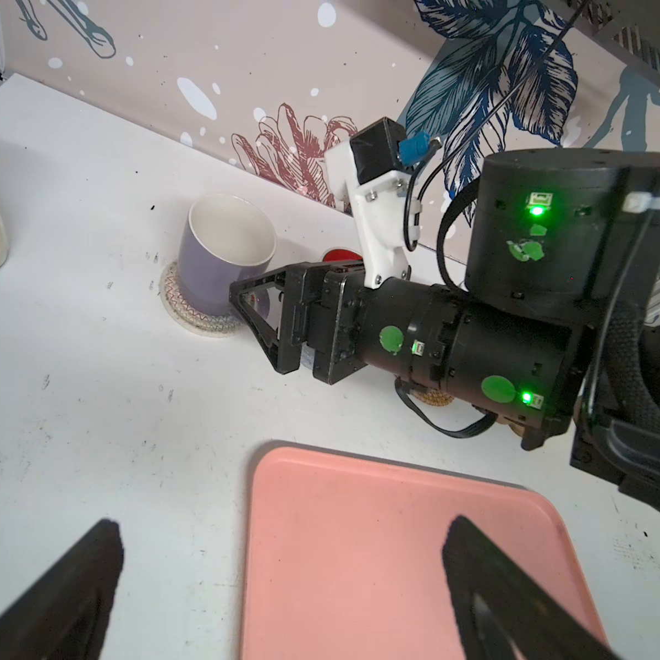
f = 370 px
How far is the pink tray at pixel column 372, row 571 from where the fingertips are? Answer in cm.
The fingertips are 28.5cm from the pink tray at pixel column 372, row 571.
